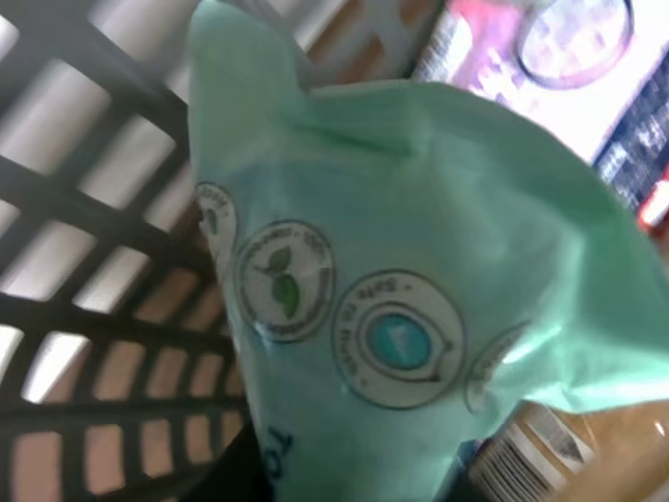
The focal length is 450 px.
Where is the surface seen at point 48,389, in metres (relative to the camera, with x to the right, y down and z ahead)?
(-0.089, 0.043, 0.141)

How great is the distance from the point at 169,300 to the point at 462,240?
130 millimetres

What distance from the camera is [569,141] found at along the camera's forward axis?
0.387 feet

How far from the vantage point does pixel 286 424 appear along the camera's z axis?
6.6cm

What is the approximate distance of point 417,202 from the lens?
0.068m

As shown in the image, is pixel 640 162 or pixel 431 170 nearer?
pixel 431 170

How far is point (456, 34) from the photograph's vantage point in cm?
13.9

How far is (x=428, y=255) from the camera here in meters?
0.066

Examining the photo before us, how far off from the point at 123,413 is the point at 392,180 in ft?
0.479

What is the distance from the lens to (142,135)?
125 millimetres

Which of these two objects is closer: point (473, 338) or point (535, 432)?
point (473, 338)

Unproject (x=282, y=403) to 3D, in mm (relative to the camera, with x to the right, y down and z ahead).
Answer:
(-8, 22, 66)

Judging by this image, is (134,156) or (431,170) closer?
(431,170)

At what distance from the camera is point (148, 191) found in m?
0.136

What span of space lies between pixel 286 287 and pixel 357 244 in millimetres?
12

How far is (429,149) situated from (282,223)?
0.084ft

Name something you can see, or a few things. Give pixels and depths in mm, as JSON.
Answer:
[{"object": "pale green packet", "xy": [409, 279], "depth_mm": 65}]

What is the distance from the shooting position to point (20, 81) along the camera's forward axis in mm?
98
